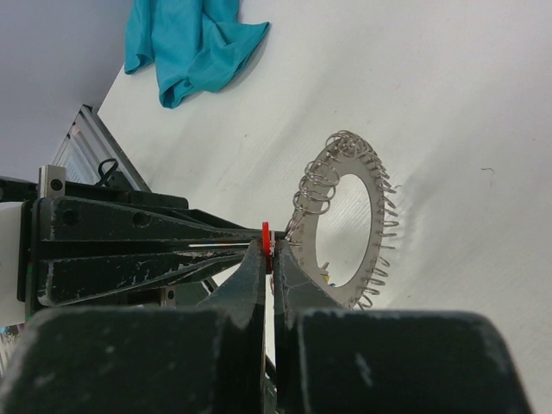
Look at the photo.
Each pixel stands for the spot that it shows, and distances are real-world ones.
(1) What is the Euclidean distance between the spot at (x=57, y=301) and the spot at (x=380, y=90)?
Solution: Approx. 34.5 centimeters.
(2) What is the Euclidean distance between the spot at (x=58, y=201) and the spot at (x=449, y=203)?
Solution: Approx. 31.0 centimeters.
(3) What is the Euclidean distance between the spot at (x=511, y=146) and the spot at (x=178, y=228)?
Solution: Approx. 29.1 centimeters.
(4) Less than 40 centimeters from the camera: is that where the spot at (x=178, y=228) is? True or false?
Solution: True.
